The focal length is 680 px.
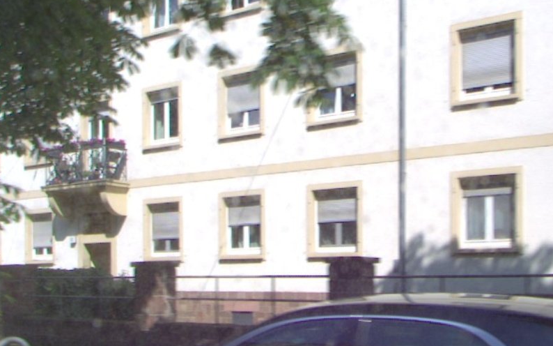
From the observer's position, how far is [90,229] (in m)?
21.1

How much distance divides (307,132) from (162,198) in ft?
15.9

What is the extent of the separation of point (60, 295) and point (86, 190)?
856 cm

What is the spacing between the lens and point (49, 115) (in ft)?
32.5

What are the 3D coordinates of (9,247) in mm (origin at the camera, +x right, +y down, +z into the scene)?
(-8787, 2390, 22884)

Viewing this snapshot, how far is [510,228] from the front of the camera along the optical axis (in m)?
13.9

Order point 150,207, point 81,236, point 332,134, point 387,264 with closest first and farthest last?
point 387,264, point 332,134, point 150,207, point 81,236

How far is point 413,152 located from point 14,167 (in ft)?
46.1

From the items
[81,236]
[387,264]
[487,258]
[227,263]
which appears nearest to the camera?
[487,258]

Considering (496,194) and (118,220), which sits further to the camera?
(118,220)

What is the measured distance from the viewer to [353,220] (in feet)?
52.1

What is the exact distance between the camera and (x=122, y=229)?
65.5ft

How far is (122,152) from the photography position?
20.2 meters

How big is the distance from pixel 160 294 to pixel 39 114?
123 inches

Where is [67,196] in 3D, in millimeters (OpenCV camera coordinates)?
(-6258, 717, 21020)

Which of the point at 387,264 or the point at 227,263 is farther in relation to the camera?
the point at 227,263

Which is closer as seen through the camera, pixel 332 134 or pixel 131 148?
pixel 332 134

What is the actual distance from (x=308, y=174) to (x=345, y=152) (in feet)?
3.64

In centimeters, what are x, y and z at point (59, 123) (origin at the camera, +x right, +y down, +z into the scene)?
(-301, -64, 987)

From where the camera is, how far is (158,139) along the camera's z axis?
19714 mm

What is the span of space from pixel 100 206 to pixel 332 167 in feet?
26.0

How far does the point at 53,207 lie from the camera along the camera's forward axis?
20.7 meters

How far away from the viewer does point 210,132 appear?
18.4 meters
